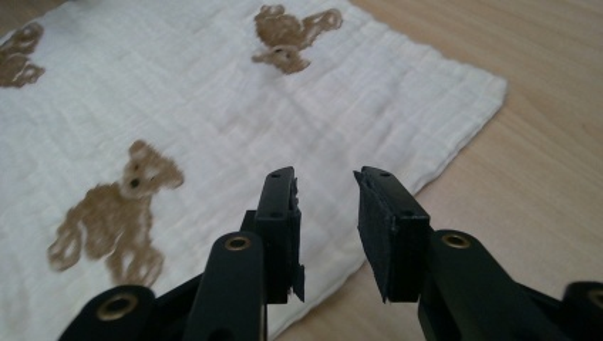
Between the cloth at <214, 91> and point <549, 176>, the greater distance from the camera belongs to the cloth at <214, 91>.
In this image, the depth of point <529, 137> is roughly 16.8 centimeters.
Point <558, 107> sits 17.7 centimeters from the camera.
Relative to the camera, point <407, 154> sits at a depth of 16.6 centimeters.
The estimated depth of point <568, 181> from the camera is 15.5 centimeters.
